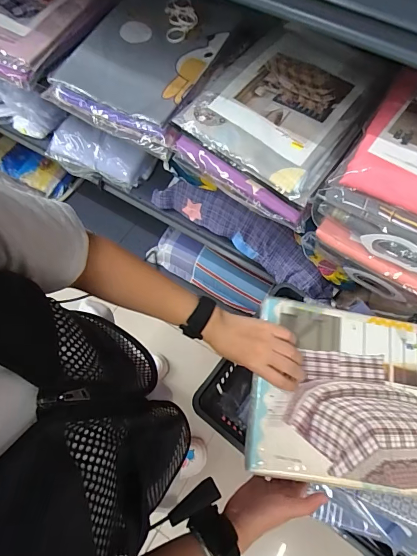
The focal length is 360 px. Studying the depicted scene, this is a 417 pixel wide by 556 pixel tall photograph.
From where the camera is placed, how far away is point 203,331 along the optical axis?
0.486 m

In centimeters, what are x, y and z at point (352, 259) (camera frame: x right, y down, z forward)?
(25.1, -3.2, 62.9)

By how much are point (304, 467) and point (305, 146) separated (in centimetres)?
52.4

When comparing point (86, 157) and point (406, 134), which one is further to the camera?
point (86, 157)

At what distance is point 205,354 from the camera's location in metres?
1.457

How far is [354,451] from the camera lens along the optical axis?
47.3 cm

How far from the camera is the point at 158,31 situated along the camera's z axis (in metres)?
0.819

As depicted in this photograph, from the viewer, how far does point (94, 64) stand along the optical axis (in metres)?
0.779

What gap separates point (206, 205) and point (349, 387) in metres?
0.649

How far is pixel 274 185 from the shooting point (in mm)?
644

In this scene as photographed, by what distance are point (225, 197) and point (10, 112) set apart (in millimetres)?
829

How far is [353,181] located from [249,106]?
10.35 inches

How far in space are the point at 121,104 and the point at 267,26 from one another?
357 mm

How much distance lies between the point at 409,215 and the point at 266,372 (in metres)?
0.321

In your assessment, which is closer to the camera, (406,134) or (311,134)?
(406,134)

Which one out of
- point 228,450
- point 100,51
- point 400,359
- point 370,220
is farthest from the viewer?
point 228,450

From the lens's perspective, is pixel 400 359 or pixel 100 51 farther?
pixel 100 51

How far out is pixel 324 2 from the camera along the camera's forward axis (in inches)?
16.72

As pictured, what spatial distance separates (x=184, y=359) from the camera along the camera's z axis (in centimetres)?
145.6

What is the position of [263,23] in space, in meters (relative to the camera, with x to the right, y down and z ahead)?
(0.118, -0.543, 0.780)

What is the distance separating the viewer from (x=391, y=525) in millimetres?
516

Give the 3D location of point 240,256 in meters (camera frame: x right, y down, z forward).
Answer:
(0.095, -0.063, 1.059)

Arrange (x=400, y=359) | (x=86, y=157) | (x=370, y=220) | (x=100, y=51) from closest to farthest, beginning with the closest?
(x=400, y=359) < (x=370, y=220) < (x=100, y=51) < (x=86, y=157)
